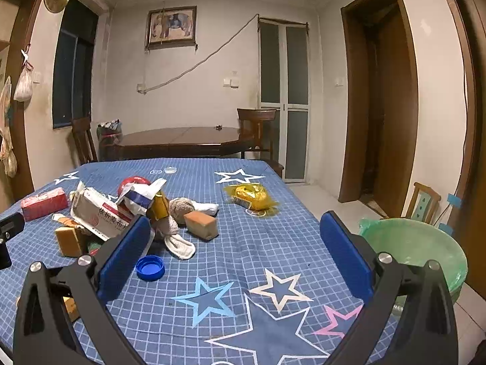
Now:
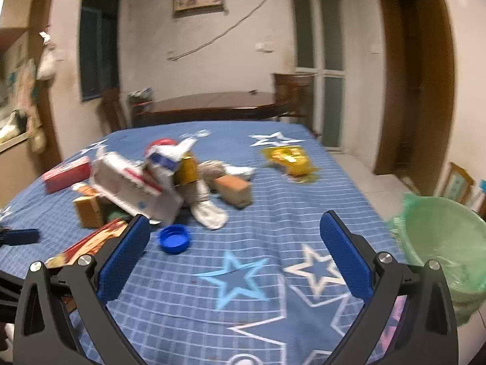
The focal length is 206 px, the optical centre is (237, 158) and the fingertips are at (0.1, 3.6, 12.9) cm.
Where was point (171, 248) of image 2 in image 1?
[148, 275]
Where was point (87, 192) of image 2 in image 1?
[67, 223]
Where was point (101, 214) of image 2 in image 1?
[82, 244]
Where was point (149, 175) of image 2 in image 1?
[125, 211]
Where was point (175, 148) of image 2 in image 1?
[149, 187]
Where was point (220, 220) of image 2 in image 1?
[190, 251]
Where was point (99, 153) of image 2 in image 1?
[79, 187]
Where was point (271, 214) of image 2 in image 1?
[236, 245]
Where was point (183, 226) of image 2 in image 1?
[157, 256]
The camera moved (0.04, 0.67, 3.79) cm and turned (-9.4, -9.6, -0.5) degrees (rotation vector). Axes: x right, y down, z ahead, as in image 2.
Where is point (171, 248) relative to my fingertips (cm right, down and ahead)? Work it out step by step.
In image 1: (148, 275)
Lens distortion: too large to triangulate
Depth by eye ~ 21.1 cm
Right of the camera ~ -7.5 cm
Down from the camera ~ 10.2 cm
From the fingertips = (right, down, depth) - fingertips = (-7.5, 10.2, 21.1) - (0.1, 3.6, 12.9) = (-7.6, 6.6, 8.2) cm
Is that point where the fingertips would close? no
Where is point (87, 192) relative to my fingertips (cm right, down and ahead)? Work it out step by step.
In image 1: (67, 223)
Lens distortion: too large to triangulate
Depth by eye ~ 24.8 cm
Right of the camera ~ -22.7 cm
Down from the camera ~ 5.1 cm
From the fingertips = (right, down, depth) - fingertips = (-22.7, 5.1, 24.8) - (0.1, 3.6, 12.9) = (-22.8, 1.5, 11.9) cm
Is that point where the fingertips would close? no
